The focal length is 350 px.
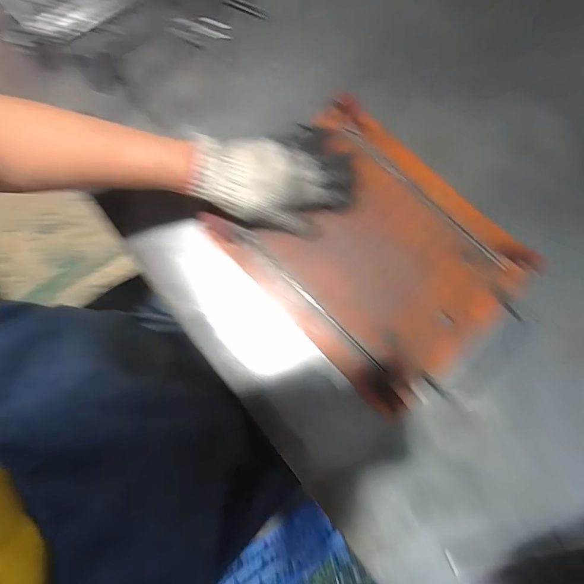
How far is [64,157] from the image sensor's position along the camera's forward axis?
29.1 cm

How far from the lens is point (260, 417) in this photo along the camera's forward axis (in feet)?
1.303

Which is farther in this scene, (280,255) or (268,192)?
(280,255)

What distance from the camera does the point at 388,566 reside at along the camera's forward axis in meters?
0.356

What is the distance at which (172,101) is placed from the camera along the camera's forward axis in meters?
0.472

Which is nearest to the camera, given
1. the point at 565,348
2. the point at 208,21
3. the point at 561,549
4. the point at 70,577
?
the point at 70,577

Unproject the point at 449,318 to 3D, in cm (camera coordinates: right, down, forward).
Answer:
(17.7, 3.0, 39.7)

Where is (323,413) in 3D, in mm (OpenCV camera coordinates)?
(35, 135, 392)

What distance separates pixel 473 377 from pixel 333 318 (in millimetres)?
164

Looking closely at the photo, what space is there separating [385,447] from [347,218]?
257 millimetres

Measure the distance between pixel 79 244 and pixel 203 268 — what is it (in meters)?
1.013

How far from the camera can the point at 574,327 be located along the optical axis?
41.9 cm

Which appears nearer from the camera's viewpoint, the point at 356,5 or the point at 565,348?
the point at 565,348

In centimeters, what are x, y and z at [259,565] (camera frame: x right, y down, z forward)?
(-8.0, 67.8, 87.9)

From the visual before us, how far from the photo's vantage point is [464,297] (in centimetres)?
40.2

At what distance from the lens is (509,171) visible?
0.452 metres

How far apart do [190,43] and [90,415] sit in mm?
494

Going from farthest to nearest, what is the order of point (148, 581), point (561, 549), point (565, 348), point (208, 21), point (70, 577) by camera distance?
point (208, 21) > point (565, 348) > point (561, 549) > point (148, 581) > point (70, 577)

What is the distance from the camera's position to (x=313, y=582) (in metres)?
0.939

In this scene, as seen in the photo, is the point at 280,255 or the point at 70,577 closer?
the point at 70,577

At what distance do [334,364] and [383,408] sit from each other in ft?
0.223

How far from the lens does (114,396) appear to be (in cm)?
24.3

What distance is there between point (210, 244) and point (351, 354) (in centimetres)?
20.6
